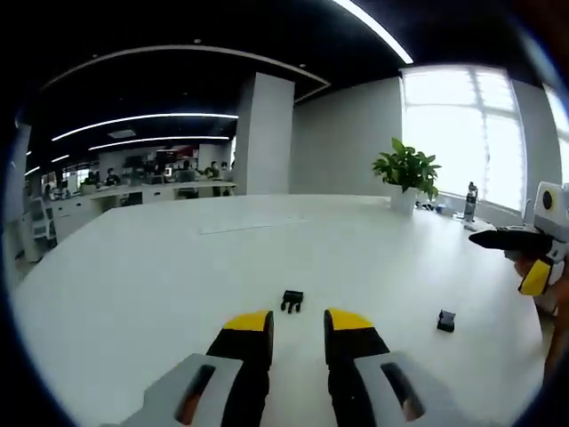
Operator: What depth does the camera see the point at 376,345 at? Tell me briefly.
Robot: About 6.3 centimetres.
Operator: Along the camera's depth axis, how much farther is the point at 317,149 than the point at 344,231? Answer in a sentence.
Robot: That's about 279.1 centimetres.
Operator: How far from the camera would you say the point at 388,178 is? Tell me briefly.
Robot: Around 88.8 centimetres.
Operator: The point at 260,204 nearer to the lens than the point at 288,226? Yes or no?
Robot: no
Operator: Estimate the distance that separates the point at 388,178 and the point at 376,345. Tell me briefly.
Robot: About 99.3 centimetres.
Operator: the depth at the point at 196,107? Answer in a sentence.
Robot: It's roughly 337.8 centimetres from the lens.
